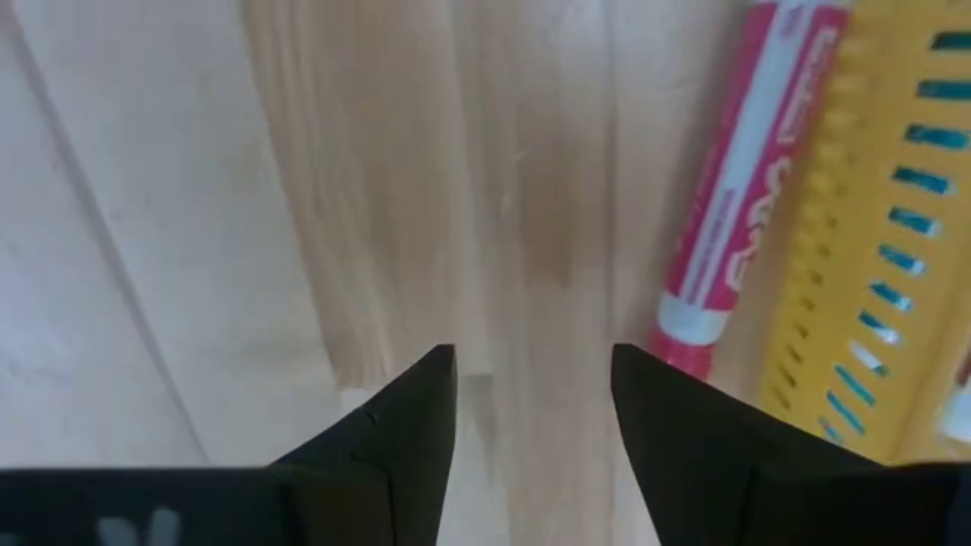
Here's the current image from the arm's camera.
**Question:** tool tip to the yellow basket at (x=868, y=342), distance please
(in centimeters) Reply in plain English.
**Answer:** From the fingertips, the distance to the yellow basket at (x=868, y=342) comes to 6.9 cm.

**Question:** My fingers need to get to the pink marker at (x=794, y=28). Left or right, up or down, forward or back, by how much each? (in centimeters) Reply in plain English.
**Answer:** Measured from the fingertips in the gripper frame, the pink marker at (x=794, y=28) lies 4.8 cm right, 6.7 cm up and 0.7 cm forward.

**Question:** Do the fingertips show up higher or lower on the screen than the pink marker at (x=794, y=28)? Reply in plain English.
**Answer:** In the shot, the fingertips appear lower than the pink marker at (x=794, y=28).

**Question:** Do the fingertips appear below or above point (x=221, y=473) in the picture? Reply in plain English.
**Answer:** The fingertips appear above point (x=221, y=473) in the picture.

